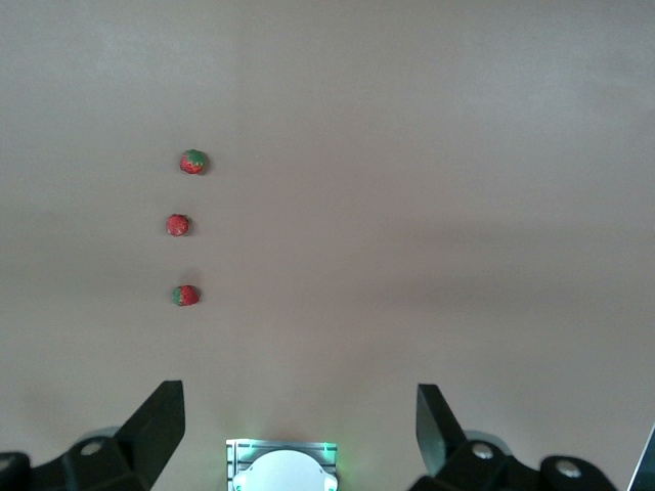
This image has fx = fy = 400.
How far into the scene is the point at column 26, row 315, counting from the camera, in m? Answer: Approximately 0.614 m.
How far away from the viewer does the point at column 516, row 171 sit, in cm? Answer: About 56.9 cm.
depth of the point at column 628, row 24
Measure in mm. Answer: 513 mm, roughly.
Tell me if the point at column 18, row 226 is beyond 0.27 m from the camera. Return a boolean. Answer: True
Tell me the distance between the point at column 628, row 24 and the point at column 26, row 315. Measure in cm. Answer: Roughly 95.8 cm in a straight line.
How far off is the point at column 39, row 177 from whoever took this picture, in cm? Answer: About 55.0 cm.
